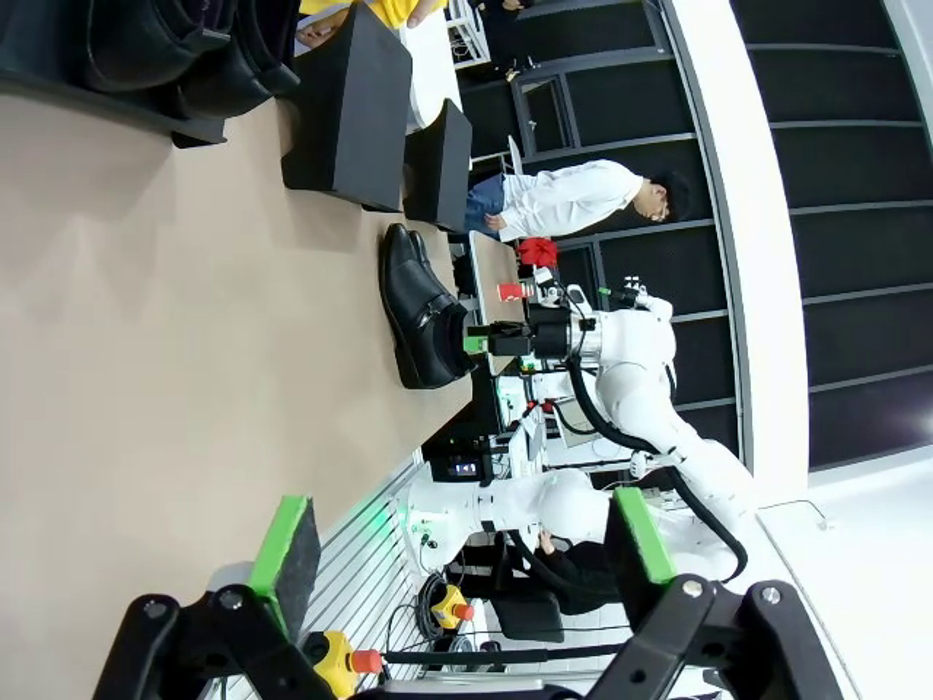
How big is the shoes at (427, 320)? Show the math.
True size ≈ 26.8 cm
Opposite edges: (404, 224), (443, 386)
Apparent size = √((443 − 404)² + (386 − 224)²) = 167 px
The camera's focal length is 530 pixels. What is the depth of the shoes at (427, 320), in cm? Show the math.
Distance from the camera = focal length × true size / apparent size = 530 × 26.8 / 167 = 85.1 cm
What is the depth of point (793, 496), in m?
3.956
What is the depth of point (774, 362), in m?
3.905
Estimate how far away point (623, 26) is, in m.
4.104
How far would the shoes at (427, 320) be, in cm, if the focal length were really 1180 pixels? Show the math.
Distance from the camera = focal length × true size / apparent size = 1180 × 26.8 / 167 = 189.4 cm
